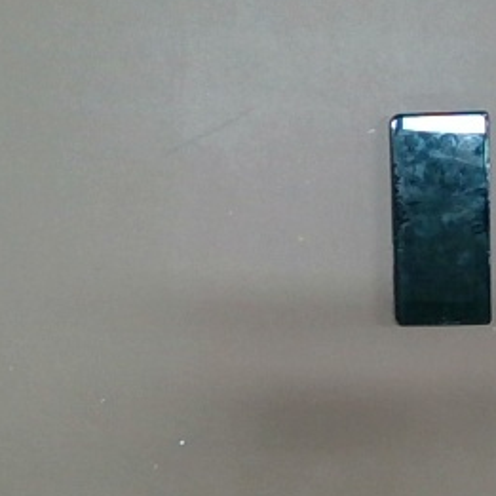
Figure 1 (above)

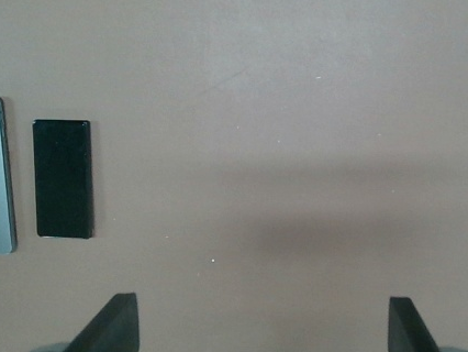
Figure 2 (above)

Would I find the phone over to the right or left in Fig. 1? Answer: Right
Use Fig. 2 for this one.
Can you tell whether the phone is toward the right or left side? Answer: Left
